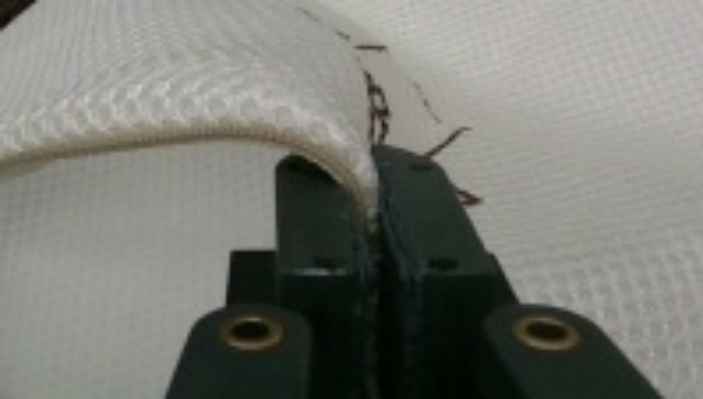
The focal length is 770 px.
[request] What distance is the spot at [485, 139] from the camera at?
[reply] 0.219 meters.
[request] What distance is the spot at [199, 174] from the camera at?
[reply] 0.217 meters.
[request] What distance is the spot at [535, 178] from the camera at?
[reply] 0.209 meters.
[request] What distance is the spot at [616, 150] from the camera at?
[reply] 0.213 meters.
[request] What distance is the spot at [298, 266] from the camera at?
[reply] 0.080 meters.
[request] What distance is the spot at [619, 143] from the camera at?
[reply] 0.214 meters.
